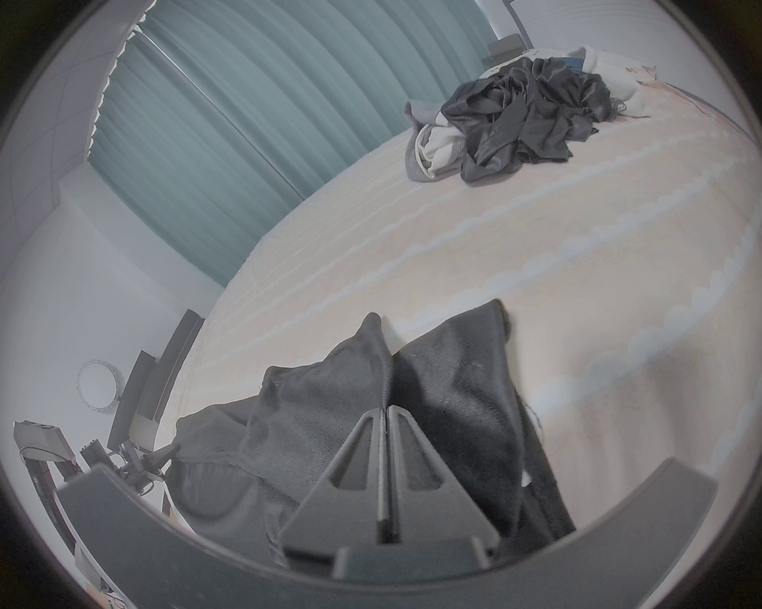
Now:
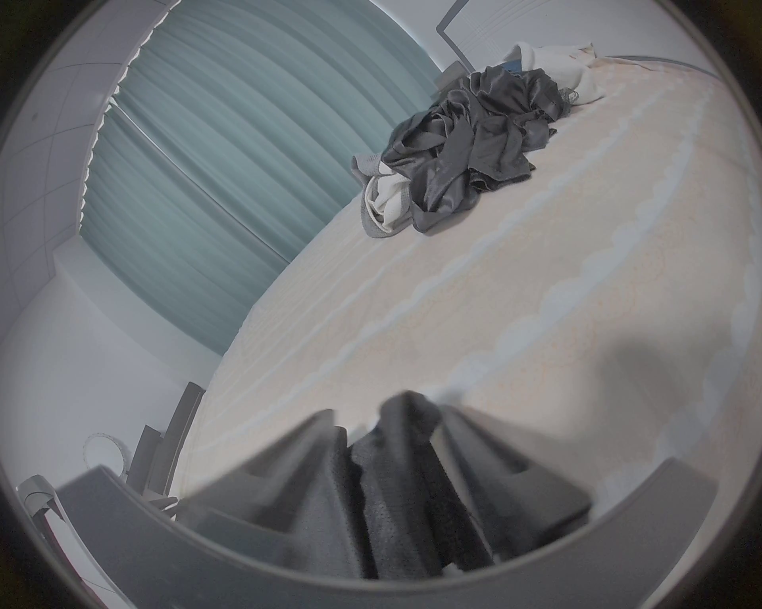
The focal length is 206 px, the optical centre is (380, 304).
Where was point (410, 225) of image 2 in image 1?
[455, 174]
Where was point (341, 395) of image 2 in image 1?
[384, 300]
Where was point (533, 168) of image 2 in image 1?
[571, 155]
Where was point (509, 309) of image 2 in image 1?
[536, 246]
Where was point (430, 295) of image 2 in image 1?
[472, 230]
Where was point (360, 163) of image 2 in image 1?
[414, 110]
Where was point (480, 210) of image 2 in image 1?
[520, 176]
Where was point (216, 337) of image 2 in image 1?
[219, 267]
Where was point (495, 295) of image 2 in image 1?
[526, 236]
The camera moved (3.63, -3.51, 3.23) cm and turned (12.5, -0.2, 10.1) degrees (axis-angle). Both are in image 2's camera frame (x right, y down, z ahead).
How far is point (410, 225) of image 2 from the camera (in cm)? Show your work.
Same point in image 1: (455, 174)
Lens distortion: too large to triangulate
Depth: about 25.3 cm
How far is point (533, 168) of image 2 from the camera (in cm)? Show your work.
Same point in image 1: (571, 155)
Lens distortion: too large to triangulate
Depth: about 14.7 cm
